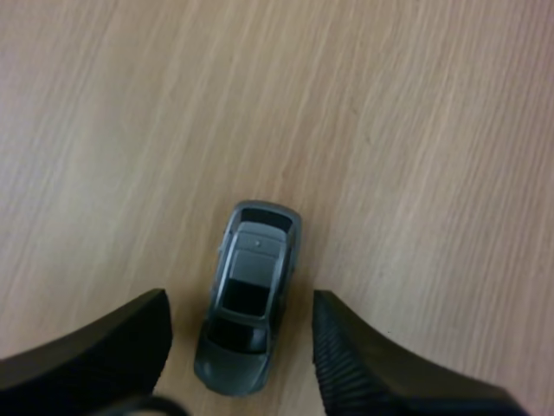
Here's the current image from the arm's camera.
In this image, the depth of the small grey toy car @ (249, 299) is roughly 109 millimeters.
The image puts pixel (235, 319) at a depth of 109 millimeters.
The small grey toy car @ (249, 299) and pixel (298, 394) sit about 49 millimeters from each other.
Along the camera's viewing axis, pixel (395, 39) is 136 millimeters out.
